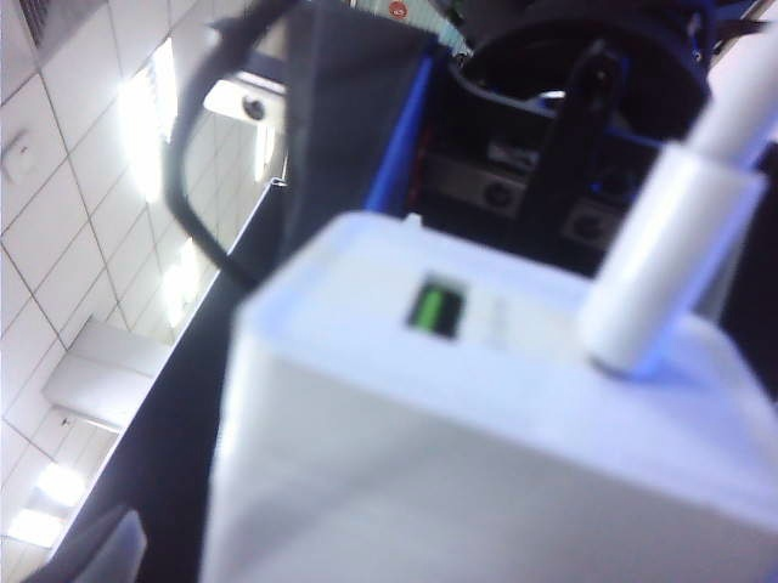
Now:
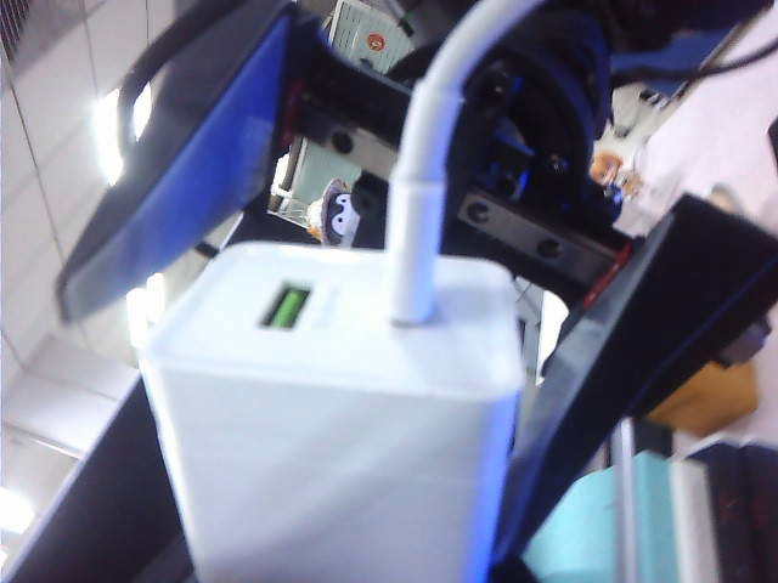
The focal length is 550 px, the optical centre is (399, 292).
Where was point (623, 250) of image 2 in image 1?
moved
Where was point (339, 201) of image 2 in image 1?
hidden
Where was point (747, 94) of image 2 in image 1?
out of view
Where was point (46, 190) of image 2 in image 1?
[78, 173]
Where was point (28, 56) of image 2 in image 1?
[53, 39]
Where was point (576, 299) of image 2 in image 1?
moved
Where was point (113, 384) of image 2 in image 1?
[152, 363]
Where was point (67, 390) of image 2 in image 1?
[108, 368]
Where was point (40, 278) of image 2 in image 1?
[77, 260]
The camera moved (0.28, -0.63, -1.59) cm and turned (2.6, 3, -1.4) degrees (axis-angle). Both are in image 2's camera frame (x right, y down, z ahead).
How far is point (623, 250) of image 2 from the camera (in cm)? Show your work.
In image 1: it moved, so can't triangulate
Estimated depth ≈ 14.7 cm
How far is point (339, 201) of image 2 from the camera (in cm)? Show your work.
In image 1: hidden, so can't triangulate
Estimated depth ≈ 50.4 cm
